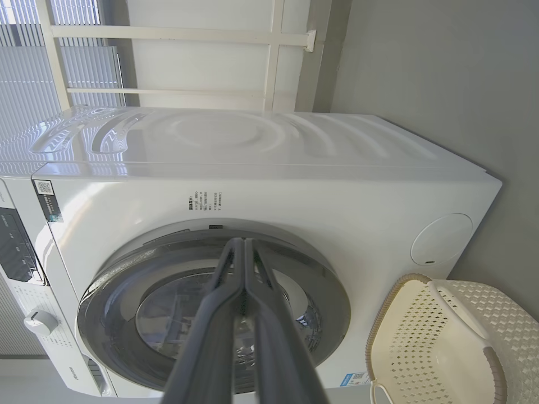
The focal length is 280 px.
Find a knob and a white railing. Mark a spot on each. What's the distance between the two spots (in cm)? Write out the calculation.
Knob: at (40, 321), depth ≈ 47.8 cm
White railing: at (274, 38), depth ≈ 91.6 cm
Offset in the image plane ≈ 89.5 cm
Depth offset = 91.6 − 47.8 = 43.8 cm
Straight-line distance = √(offset in the image plane² + depth offset²) = √(89.5² + 43.8²) = 99.6 cm
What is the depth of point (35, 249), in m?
0.40
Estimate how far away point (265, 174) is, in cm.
37.9
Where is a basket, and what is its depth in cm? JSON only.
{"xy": [461, 349], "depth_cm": 48.5}
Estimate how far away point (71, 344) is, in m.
0.51
